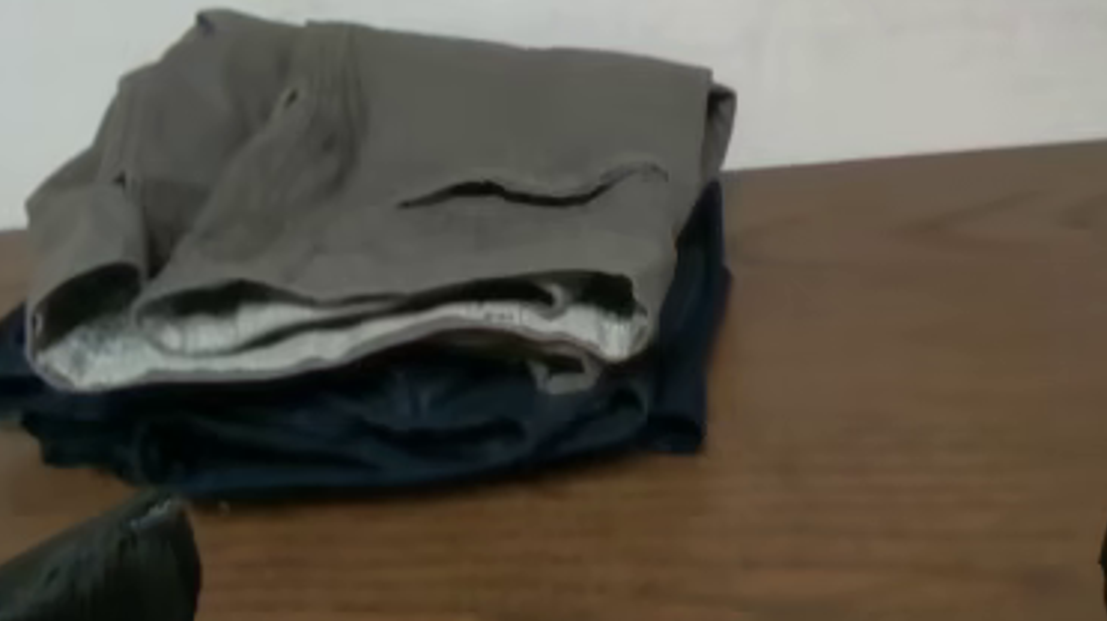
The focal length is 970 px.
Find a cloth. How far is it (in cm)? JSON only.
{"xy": [344, 192], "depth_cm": 43.4}
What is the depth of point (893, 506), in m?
0.362
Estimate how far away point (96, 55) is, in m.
0.584
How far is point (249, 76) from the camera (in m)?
0.461
